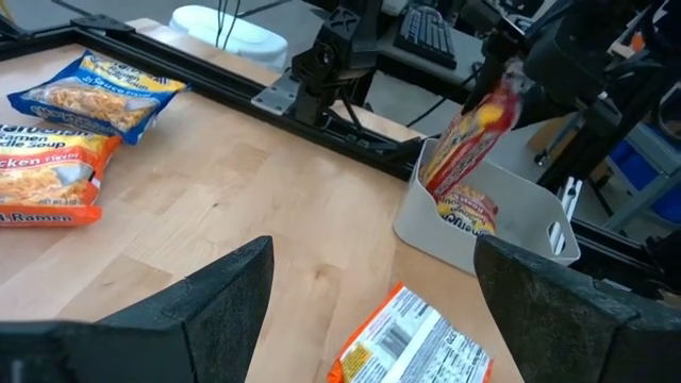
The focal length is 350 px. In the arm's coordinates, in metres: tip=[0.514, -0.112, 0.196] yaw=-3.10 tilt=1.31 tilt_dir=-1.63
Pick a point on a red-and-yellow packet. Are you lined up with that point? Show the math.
Red-and-yellow packet: at (476, 134)
Spot straight below the gripper: below the image
Gap right in the image ~ 0.141 m
Gap up in the image ~ 0.241 m
Image right, in the arm's axes = (cos(yaw), sin(yaw)) = (cos(-3.10), sin(-3.10)) = (-0.999, -0.042)
Image up, in the arm's axes = (-sin(yaw), cos(yaw)) = (0.042, -0.999)
Move = gap right * image right + gap up * image up = 0.141 * (-0.999, -0.042) + 0.241 * (0.042, -0.999) = (-0.131, -0.247) m
Goal = tip + move = (0.514, -0.112) + (-0.131, -0.247) = (0.383, -0.359) m
Length of the move = sqrt((-0.131)**2 + (-0.247)**2) = 0.280 m
Lined up (within 0.02 m)? 0.280 >= 0.02, so no
